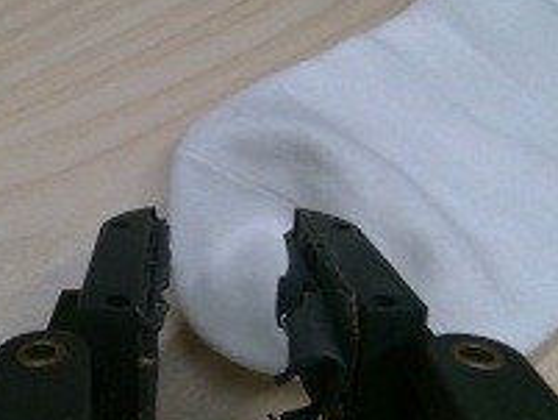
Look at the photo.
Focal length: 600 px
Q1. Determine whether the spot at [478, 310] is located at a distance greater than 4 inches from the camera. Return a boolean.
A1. true

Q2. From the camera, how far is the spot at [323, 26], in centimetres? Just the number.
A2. 17.1

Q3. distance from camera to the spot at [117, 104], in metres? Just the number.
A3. 0.143

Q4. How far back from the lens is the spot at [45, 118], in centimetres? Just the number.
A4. 13.6

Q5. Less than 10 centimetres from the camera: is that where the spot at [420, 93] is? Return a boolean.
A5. false

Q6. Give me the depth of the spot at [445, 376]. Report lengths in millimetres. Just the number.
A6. 69

